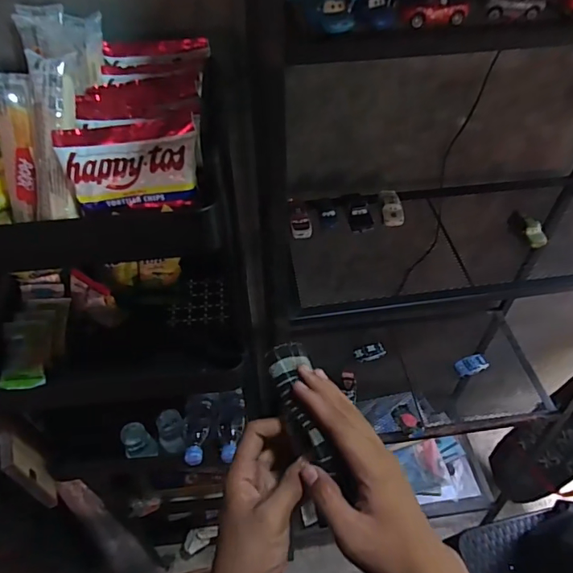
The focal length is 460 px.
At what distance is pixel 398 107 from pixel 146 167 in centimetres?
43.2

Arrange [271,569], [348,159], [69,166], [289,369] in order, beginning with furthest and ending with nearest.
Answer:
[348,159], [69,166], [289,369], [271,569]

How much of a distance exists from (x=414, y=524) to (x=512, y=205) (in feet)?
2.268

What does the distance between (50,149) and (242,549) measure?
38.4 centimetres

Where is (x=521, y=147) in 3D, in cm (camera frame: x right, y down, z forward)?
(39.8, -23.6, 78.2)

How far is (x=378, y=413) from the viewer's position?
1.261 m

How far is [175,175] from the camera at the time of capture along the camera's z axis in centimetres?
44.9

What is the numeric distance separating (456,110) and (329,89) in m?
0.202

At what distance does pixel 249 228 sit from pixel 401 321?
1.593 ft

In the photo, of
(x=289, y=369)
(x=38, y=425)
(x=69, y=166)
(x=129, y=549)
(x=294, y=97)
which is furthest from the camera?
(x=129, y=549)

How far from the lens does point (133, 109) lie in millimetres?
474

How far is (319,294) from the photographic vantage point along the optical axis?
1.012m

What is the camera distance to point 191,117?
440mm

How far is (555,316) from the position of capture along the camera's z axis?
3.832 feet

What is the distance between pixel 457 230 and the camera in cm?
87.9

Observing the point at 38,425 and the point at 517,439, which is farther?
the point at 517,439

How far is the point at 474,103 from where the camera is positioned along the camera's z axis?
0.690 m

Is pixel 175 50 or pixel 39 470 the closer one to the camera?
pixel 175 50

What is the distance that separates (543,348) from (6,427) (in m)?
1.226

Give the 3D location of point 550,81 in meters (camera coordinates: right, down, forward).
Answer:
(0.400, -0.310, 0.698)

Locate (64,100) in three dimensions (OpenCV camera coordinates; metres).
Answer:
(-0.209, -0.176, 0.435)

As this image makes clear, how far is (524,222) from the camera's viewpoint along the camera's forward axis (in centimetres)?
70.0

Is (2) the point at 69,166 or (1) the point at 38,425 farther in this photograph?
(1) the point at 38,425
